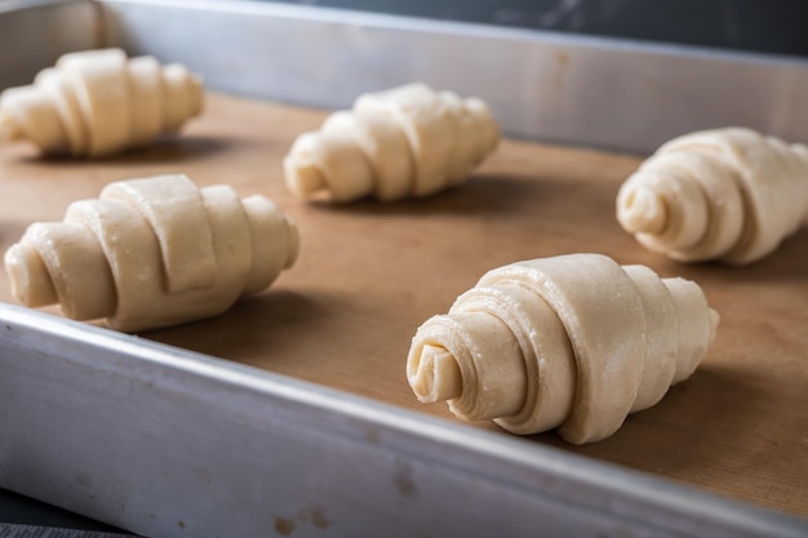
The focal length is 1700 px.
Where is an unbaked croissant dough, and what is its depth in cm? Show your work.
Pixel: (562, 345)
Opposite edges: (407, 368), (717, 324)
Span in pixels = √((717 − 407)² + (368 − 324)²) = 313 px
Actual span ≈ 10.0 cm
Distance from the camera = focal length × actual span / span in pixels = 1700 × 10.0 / 313 = 54.3 cm
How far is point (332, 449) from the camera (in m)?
0.483
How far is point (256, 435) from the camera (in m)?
0.494
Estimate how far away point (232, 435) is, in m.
0.498
